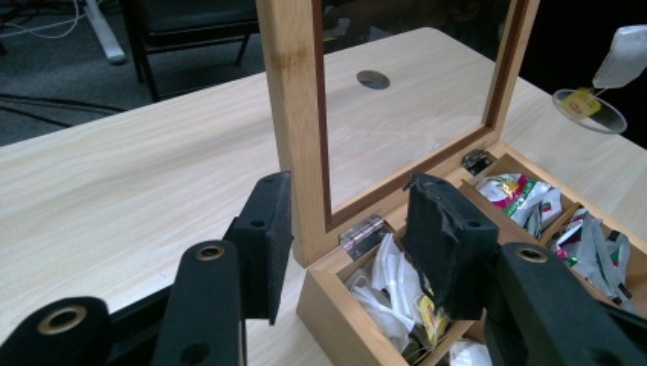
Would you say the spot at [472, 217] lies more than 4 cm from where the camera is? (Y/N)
Y.

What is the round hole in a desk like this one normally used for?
It is normally used for passing cables through the desk.

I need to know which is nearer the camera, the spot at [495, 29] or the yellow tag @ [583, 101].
The spot at [495, 29].

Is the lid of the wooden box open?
Yes, it's open.

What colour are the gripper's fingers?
The gripper's fingers are black.

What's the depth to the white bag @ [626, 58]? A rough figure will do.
28 cm.

